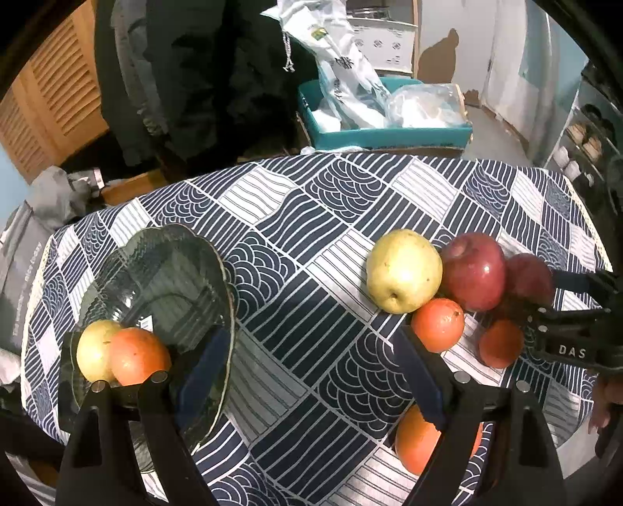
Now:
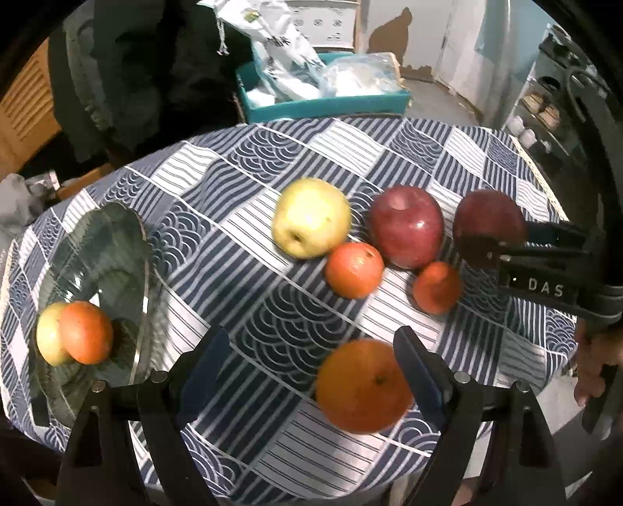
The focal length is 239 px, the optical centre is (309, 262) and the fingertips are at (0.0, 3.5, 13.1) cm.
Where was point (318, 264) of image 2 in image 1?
[402, 316]
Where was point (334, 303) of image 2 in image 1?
[414, 354]
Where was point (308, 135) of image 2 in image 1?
[388, 173]
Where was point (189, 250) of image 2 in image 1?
[270, 290]
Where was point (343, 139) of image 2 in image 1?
[422, 180]
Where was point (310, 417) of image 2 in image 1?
[383, 463]
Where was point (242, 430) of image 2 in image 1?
[315, 473]
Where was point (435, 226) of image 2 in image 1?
[503, 279]
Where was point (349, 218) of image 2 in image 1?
[441, 276]
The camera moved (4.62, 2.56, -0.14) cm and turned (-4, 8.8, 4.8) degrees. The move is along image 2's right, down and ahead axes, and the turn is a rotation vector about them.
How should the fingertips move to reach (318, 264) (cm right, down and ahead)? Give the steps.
Match in image 1: (402, 316)
Lens distortion: too large to triangulate
Estimated depth ≈ 21.4 cm
Right of the camera = (x − centre x) × depth ÷ focal length = (318 − 309) × 21.4 ÷ 239 = 0.8 cm
Down from the camera = (y − centre y) × depth ÷ focal length = (264 − 262) × 21.4 ÷ 239 = 0.2 cm
From the fingertips = (right, down, depth) − fingertips = (0.8, 0.2, 21.4) − (0.0, 3.5, 13.1) = (0.8, -3.3, 8.3) cm
Between the fingers? no
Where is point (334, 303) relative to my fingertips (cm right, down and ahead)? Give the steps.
Match in image 1: (414, 354)
Lens distortion: too large to triangulate
Estimated depth ≈ 20.0 cm
Right of the camera = (x − centre x) × depth ÷ focal length = (334 − 309) × 20.0 ÷ 239 = 2.1 cm
Down from the camera = (y − centre y) × depth ÷ focal length = (303 − 262) × 20.0 ÷ 239 = 3.4 cm
From the fingertips = (right, down, depth) − fingertips = (2.1, 3.4, 20.0) − (0.0, 3.5, 13.1) = (2.1, -0.1, 6.9) cm
Between the fingers? no
